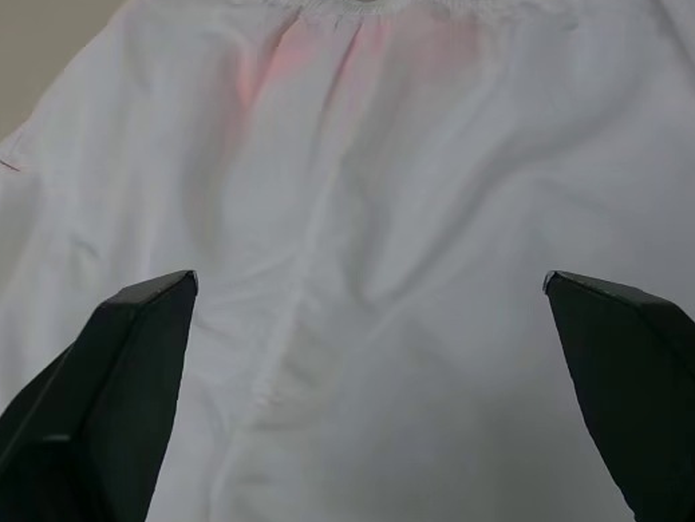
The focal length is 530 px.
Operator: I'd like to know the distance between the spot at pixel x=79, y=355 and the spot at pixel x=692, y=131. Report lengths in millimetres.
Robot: 223
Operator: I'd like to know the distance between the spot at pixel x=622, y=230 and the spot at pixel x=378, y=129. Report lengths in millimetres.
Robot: 105
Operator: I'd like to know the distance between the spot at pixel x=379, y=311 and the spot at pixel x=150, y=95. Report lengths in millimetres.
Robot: 171
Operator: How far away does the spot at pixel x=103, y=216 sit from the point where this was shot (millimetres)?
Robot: 234
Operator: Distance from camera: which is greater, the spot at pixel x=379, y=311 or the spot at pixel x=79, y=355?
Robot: spot at pixel x=379, y=311
